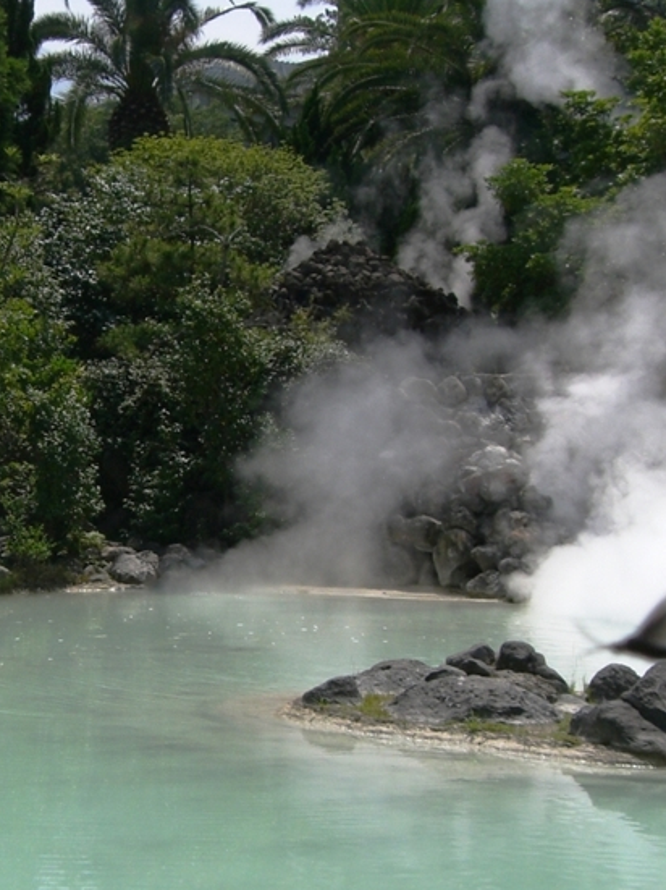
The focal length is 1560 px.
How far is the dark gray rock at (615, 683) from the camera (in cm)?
983.6
